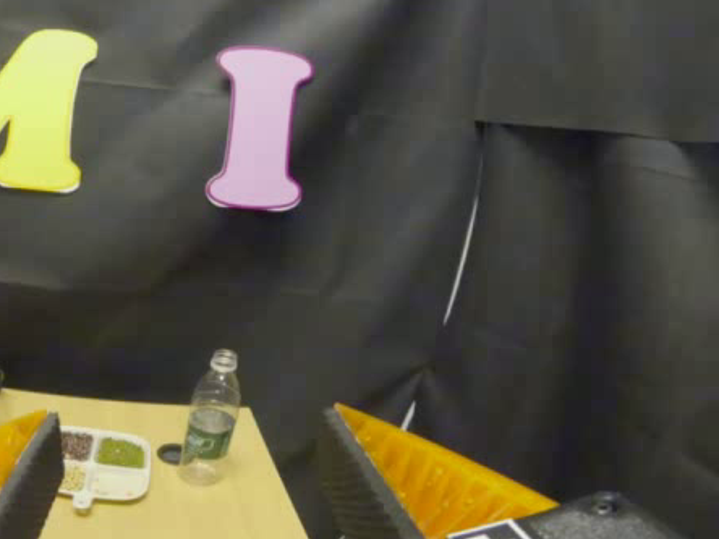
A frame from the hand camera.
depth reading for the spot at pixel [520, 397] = 90 cm
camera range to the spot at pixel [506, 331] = 96 cm
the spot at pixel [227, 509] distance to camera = 58 cm
